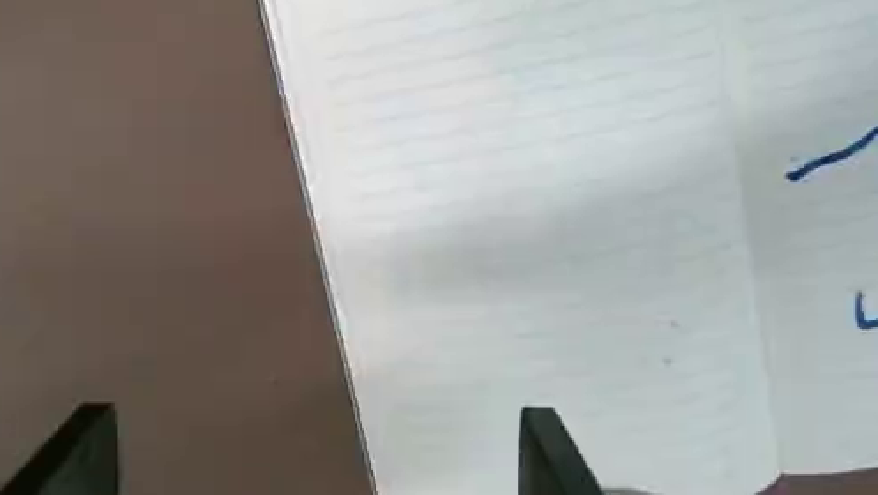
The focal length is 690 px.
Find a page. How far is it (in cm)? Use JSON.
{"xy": [506, 105], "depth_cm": 22.6}
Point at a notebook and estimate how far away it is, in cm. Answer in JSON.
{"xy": [608, 129], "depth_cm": 22.6}
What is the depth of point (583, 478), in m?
0.11
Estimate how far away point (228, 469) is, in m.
0.26
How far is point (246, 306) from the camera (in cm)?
24.8
